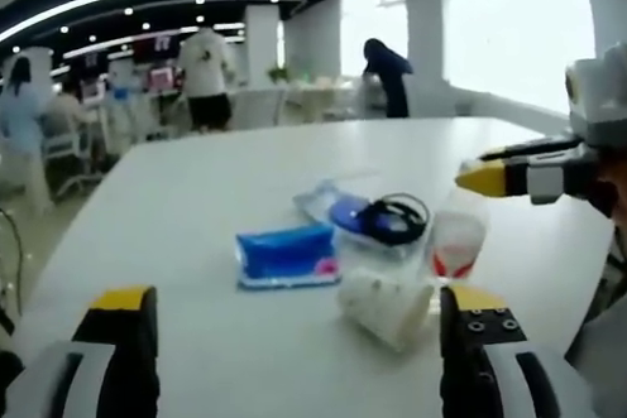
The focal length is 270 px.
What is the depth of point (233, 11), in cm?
526.1
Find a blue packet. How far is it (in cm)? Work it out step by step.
Location: (295, 258)
Edge pixels: (239, 260), (336, 254)
Size in pixels = √((336 − 239)² + (260 − 254)²) = 97 px
Actual size ≈ 12.7 cm
Distance from the camera = focal length × actual size ÷ size in pixels = 270 × 12.7 ÷ 97 = 35.4 cm
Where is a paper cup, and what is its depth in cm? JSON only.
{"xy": [388, 306], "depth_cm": 20.6}
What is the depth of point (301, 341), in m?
0.23
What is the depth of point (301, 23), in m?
5.55
